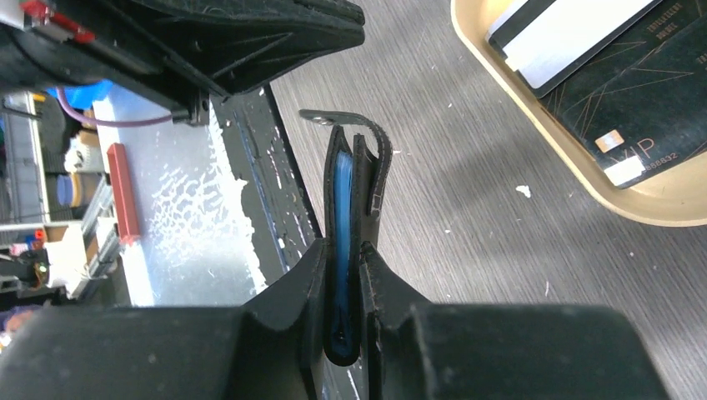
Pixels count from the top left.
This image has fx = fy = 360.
what's the real distance the spot at 111,187 to the spot at 97,328
Measure in millimeters. Answer: The 3D distance between the spot at 111,187 and the spot at 97,328 comes to 856 millimetres.
Tell me the distance from the viewpoint to the spot at 362,53. Measure in millimeters. Answer: Along the camera's viewing axis, the spot at 362,53 is 322 millimetres out.
Checking: how far is the spot at 52,181 from the spot at 362,53, in millimeters? Answer: The distance from the spot at 52,181 to the spot at 362,53 is 3905 millimetres.
How far is the spot at 111,187 from where the picture was taken, in millimeters? Answer: From the lens, the spot at 111,187 is about 745 millimetres away.
Compute the depth of the spot at 52,181 in camera coordinates. Measure in millimeters. Answer: Looking through the camera, the spot at 52,181 is about 3180 millimetres away.
